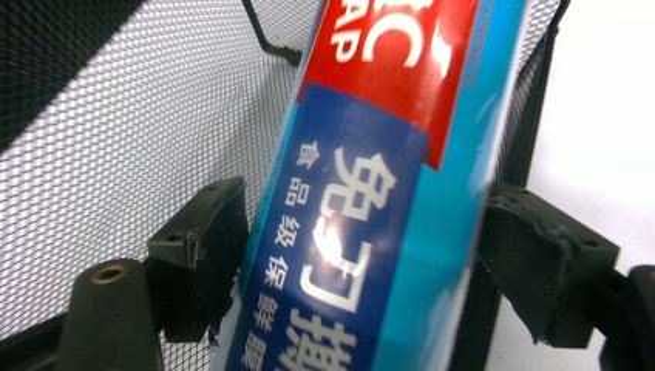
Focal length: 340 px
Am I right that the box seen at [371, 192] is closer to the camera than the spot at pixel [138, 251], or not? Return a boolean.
true
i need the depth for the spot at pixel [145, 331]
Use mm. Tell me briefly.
The distance between the lens and the spot at pixel [145, 331] is 52 mm.
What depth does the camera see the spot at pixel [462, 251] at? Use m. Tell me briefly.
The z-distance from the camera to the spot at pixel [462, 251] is 0.067 m.
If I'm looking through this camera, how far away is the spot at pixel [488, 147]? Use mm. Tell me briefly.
Along the camera's viewing axis, the spot at pixel [488, 147] is 67 mm out.
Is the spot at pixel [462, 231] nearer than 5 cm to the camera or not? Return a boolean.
false
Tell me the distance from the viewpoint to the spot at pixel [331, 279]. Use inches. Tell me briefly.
The spot at pixel [331, 279] has a depth from the camera of 2.4 in.
